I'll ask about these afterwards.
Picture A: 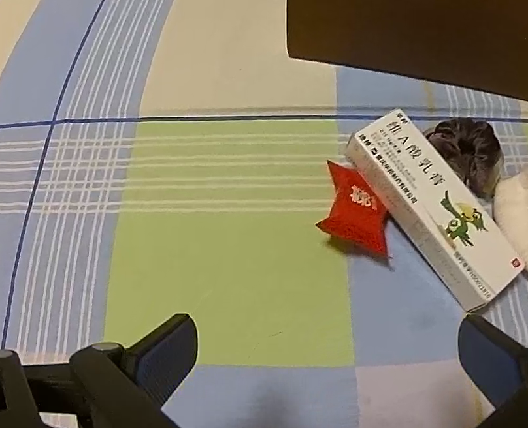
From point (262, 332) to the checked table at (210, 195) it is 96 mm.
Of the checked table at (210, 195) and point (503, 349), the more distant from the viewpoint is the checked table at (210, 195).
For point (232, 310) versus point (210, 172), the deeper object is point (210, 172).
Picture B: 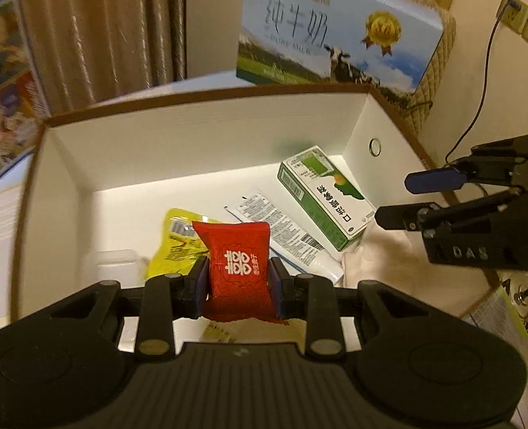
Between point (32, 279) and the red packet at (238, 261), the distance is 145 mm.
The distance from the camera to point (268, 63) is 405 mm.
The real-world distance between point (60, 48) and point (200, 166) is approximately 1135 mm.
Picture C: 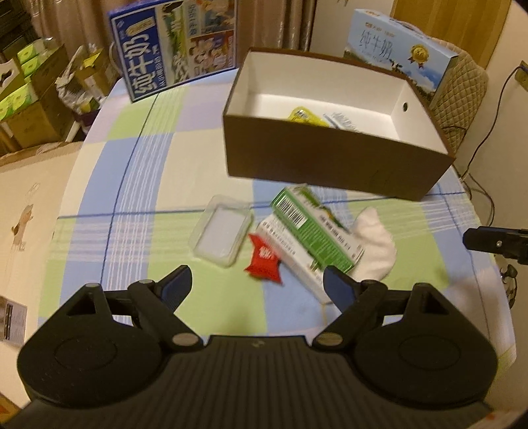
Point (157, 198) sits 351 mm from the camera.
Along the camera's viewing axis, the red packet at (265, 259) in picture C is 284 mm out.
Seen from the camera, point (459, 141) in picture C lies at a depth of 738 mm.
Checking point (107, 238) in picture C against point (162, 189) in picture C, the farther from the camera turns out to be point (162, 189) in picture C.
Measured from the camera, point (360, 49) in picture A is 338 mm away.
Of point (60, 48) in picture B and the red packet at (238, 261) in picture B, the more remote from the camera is point (60, 48) in picture B.
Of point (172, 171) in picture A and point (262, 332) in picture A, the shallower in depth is point (262, 332) in picture A.
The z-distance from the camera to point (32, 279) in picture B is 151 mm.
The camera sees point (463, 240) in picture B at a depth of 124 mm.
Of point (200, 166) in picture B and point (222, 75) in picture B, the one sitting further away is point (222, 75) in picture B.
